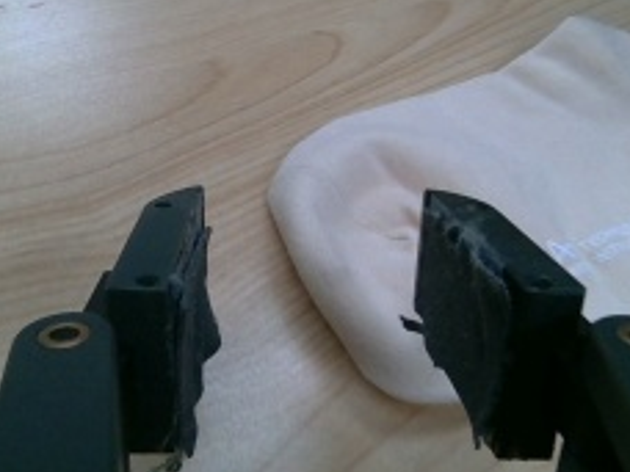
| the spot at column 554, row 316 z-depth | 7.4 centimetres |
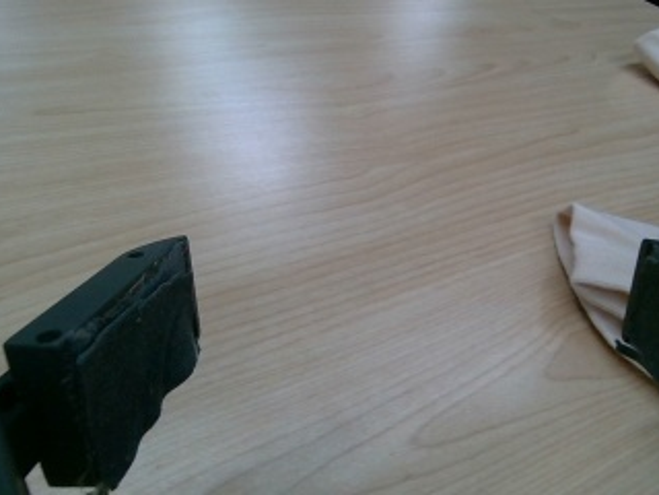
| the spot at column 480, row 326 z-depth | 17.3 centimetres |
